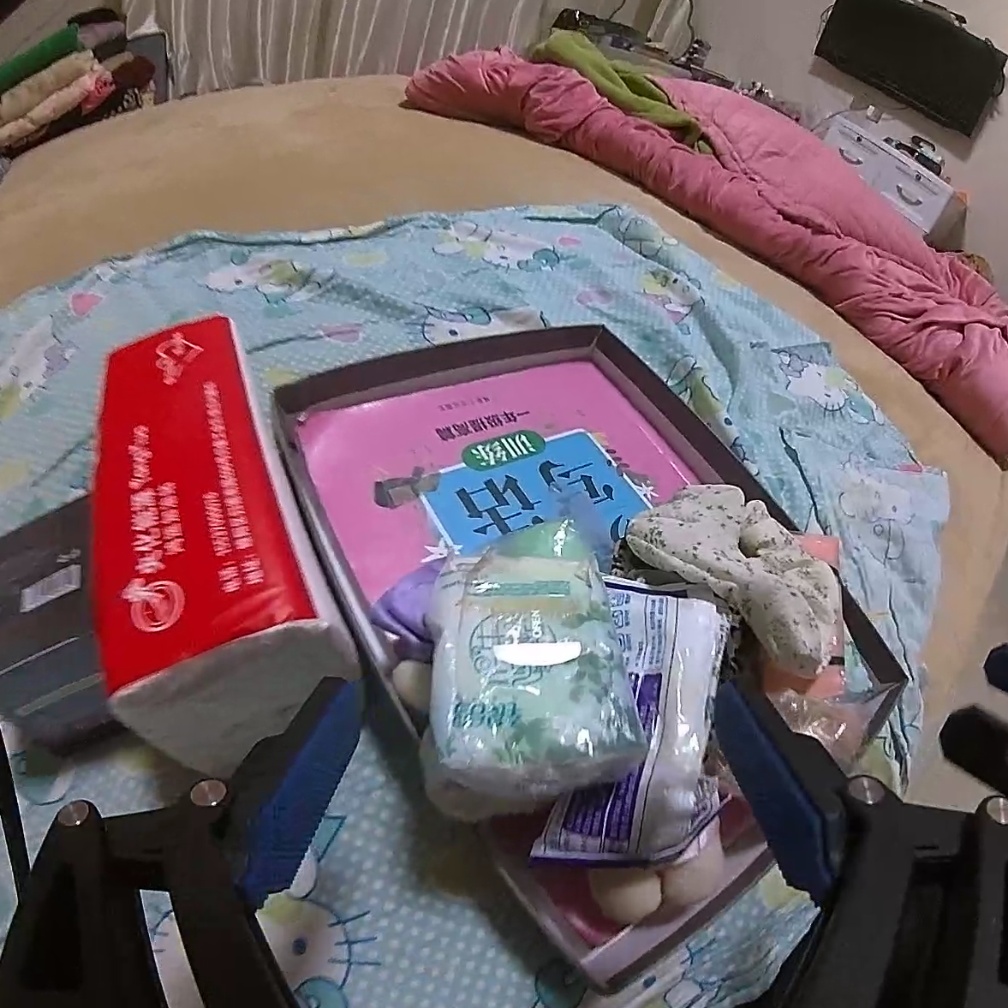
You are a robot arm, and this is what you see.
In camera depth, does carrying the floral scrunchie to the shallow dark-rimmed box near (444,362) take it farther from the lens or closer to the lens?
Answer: Farther.
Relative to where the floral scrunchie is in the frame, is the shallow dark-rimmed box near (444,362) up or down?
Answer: Up.
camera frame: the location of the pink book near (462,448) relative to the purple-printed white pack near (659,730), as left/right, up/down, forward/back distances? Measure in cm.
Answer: Left 8 cm, up 11 cm, forward 13 cm.
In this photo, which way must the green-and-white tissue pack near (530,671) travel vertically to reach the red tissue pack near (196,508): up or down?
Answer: Up.
